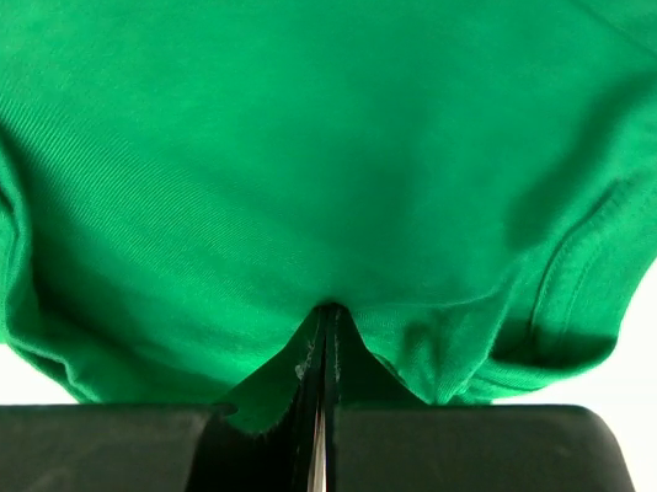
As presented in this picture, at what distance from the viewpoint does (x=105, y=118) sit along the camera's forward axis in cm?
10.8

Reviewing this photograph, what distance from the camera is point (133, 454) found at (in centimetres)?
3.2

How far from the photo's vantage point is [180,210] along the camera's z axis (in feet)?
0.402

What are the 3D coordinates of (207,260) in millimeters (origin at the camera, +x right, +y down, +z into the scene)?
(-32, 4, 132)

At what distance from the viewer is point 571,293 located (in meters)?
0.137

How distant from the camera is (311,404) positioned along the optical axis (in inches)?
2.94

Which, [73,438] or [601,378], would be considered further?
[601,378]

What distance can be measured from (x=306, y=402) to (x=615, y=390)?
0.157 metres

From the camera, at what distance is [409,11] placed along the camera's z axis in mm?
92

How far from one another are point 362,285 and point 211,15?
0.076 metres

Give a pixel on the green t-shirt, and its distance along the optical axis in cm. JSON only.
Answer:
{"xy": [322, 135], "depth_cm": 11.0}

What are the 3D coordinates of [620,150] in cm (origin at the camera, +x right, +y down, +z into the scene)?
(6.7, -2.2, 10.9)

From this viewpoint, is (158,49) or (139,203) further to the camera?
(139,203)

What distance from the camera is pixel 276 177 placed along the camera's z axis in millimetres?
116

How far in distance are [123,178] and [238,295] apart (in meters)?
0.044

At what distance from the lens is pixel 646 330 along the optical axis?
15.2 cm

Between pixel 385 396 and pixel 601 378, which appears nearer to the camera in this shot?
pixel 385 396

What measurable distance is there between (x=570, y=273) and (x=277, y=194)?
8.3 cm
